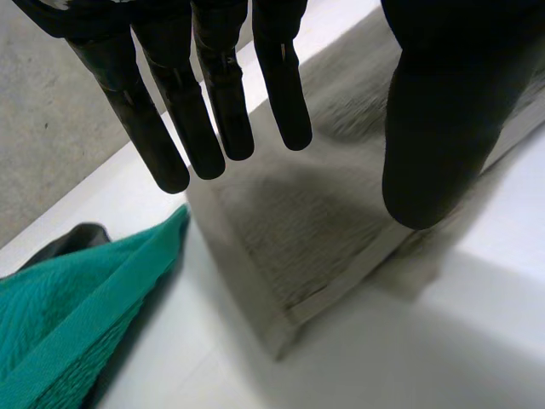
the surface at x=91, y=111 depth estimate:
56.8 cm
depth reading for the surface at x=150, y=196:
34.2 cm
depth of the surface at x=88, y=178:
56.9 cm
